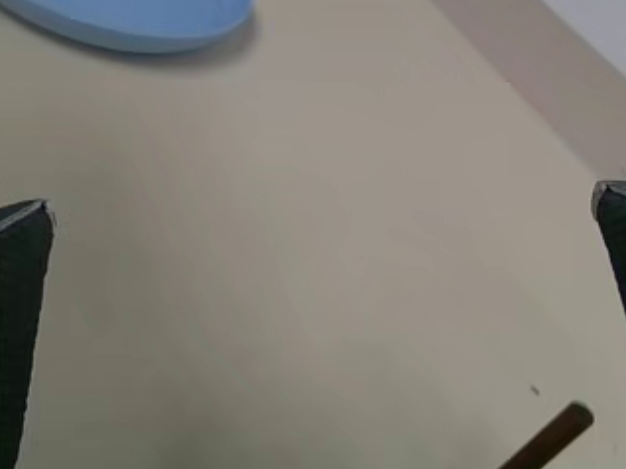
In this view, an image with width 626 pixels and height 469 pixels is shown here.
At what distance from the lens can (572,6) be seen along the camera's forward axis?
29.72 inches

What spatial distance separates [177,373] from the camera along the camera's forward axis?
28.4 centimetres

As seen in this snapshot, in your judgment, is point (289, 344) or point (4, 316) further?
point (289, 344)

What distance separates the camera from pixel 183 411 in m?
0.275

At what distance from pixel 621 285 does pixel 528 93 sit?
528mm

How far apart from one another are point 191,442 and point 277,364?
0.053m

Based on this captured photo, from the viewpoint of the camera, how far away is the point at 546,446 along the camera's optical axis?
24.4 centimetres

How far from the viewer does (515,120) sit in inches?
21.82

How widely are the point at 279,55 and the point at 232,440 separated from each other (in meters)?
0.277

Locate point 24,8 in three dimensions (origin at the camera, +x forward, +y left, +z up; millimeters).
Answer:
(376, 146, 115)

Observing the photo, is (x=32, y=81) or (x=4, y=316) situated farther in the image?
(x=32, y=81)

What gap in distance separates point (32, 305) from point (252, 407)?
0.670 feet

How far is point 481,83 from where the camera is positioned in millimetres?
578

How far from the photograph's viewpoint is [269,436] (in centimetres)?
28.3

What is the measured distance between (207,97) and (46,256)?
32.9 centimetres

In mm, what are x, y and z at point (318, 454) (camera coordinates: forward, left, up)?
(286, -2, -78)

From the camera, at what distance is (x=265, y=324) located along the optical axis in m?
0.319

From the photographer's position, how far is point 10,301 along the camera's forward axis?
84 millimetres

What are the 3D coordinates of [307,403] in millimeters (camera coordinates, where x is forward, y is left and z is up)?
(299, 3, -63)
